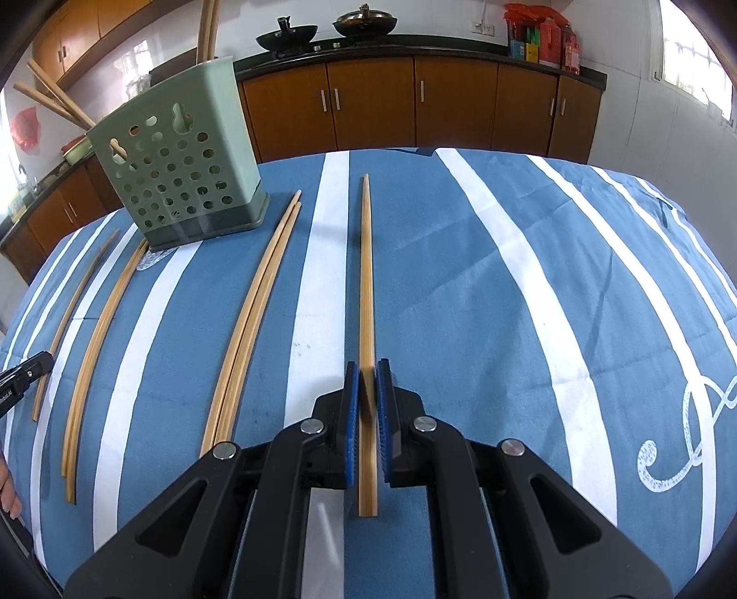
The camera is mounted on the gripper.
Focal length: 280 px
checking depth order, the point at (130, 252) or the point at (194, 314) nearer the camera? The point at (194, 314) is the nearer one.
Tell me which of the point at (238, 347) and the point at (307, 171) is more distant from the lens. I think the point at (307, 171).
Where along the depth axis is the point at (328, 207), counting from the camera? Depth: 8.9 inches.
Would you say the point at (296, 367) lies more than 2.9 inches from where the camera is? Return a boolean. true
